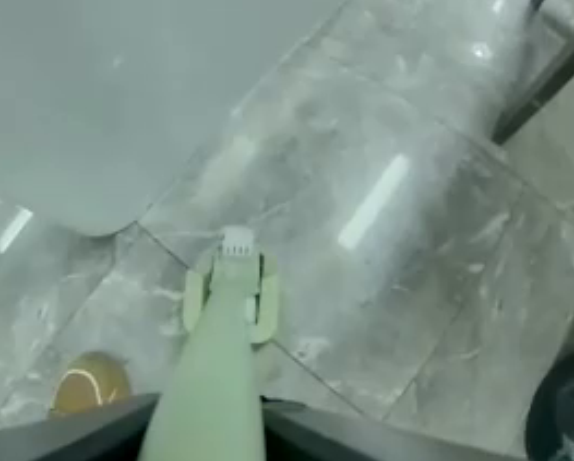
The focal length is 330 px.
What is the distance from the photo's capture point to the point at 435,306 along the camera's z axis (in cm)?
40.3

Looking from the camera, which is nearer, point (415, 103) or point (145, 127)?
point (145, 127)

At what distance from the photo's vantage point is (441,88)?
47.8 centimetres

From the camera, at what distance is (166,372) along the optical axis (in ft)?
1.230

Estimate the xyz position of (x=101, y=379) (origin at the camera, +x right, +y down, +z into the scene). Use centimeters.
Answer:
(-21.4, 18.1, 33.0)

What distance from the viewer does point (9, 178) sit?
0.227m

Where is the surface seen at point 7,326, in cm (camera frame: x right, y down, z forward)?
(-41.7, 15.1, 37.6)

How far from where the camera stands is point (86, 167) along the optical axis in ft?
0.962

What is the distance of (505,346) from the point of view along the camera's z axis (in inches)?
15.48

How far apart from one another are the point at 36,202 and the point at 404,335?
447 mm

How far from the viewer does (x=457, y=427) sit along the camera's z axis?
37.0cm

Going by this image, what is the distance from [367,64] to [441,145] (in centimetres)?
16.5

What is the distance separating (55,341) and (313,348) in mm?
354

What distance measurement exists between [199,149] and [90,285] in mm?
247

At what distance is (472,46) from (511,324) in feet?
1.416

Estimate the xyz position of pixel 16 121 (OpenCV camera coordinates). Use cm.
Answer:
(-20.8, -8.9, 19.6)

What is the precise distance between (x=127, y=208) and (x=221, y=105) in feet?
0.619

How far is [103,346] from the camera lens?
0.378m

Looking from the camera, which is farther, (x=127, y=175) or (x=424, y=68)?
(x=424, y=68)

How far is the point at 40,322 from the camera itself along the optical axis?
0.381 m

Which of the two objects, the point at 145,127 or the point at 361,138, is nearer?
the point at 145,127
